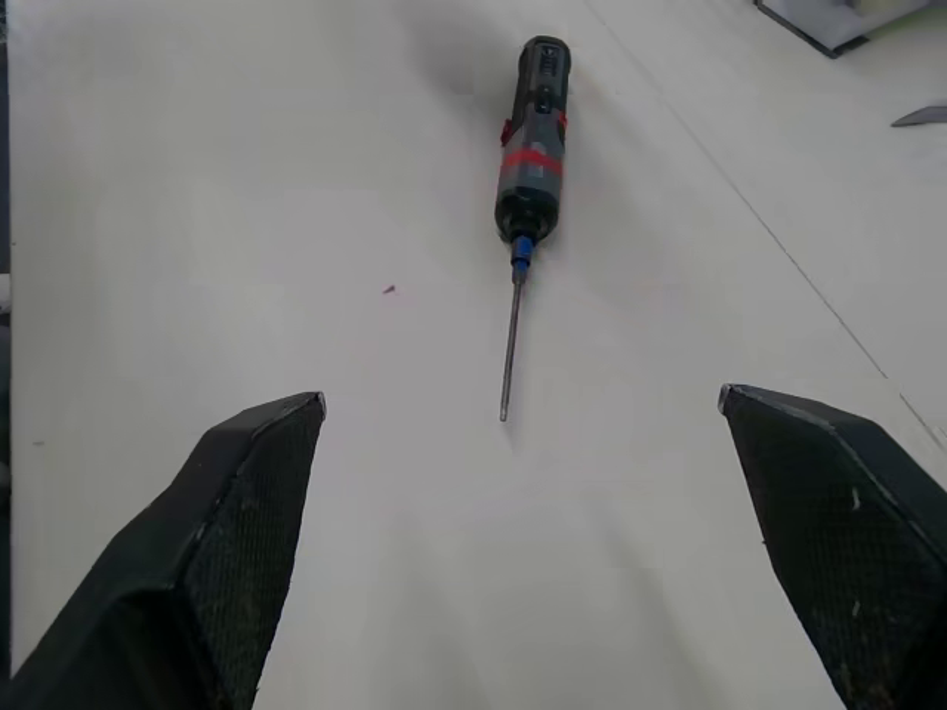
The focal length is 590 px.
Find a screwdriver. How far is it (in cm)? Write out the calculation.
Pixel: (534, 133)
Opposite edges: (497, 226), (550, 231)
Size in the image = √((550 - 497)² + (231 - 226)²) = 53 px
Real size ≈ 2.6 cm
Depth = focal length × real size / size in the image = 590 × 2.6 / 53 = 28.9 cm
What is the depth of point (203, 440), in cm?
7.6
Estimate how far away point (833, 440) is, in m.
0.072
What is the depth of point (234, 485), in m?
0.067
